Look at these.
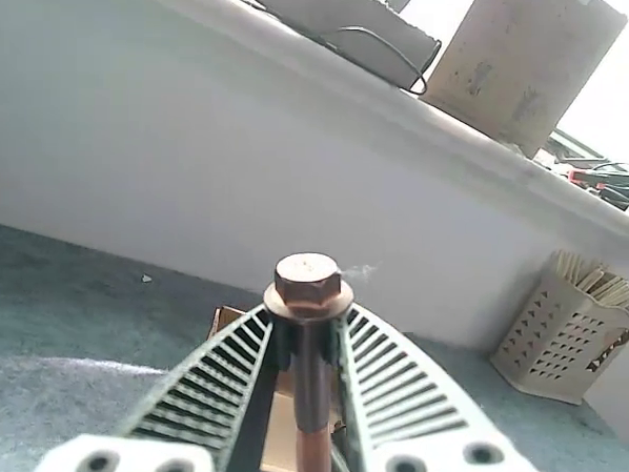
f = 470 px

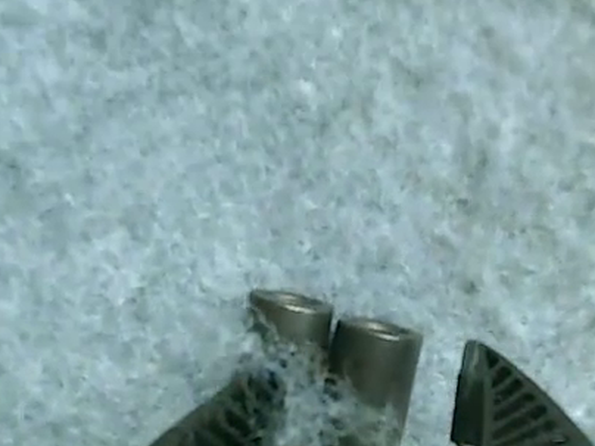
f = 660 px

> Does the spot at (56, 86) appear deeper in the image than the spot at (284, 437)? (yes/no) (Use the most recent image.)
yes
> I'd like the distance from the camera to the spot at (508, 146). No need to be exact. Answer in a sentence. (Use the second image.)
The spot at (508, 146) appears at a camera distance of 138 millimeters.
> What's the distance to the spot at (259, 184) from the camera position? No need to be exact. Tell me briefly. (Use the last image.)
The scene depth at the spot at (259, 184) is 145 millimeters.
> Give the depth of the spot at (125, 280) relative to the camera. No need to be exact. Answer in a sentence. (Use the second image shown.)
Relative to the camera, the spot at (125, 280) sits at a depth of 148 millimeters.
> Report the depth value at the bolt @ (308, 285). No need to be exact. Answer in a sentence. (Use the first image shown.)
The distance between the camera and the bolt @ (308, 285) comes out to 118 millimeters.
